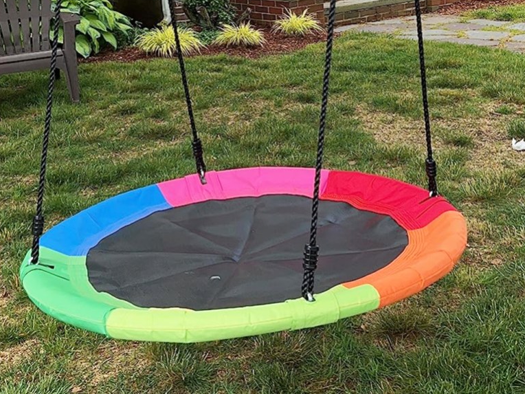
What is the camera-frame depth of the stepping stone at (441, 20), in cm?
742.6
